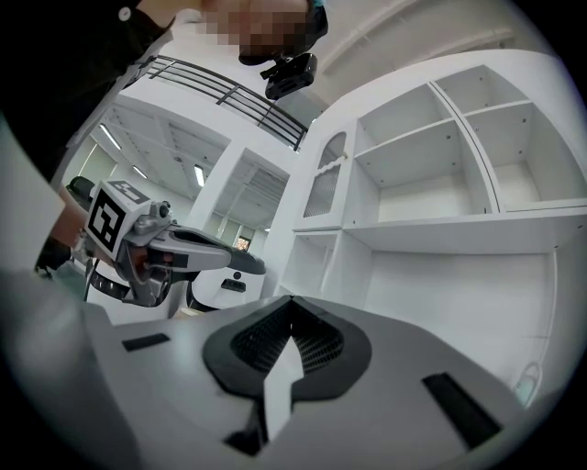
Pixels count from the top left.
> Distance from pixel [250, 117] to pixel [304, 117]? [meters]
2.23 m
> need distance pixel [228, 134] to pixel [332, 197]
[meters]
1.85 m
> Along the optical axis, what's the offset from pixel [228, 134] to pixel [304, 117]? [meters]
1.88 m
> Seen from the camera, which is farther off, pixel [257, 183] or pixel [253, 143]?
pixel [257, 183]
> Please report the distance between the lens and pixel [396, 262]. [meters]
0.46 m
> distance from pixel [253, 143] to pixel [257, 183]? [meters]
1.08 m
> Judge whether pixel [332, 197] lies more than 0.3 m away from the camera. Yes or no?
yes
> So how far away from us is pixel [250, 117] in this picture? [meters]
1.96 m
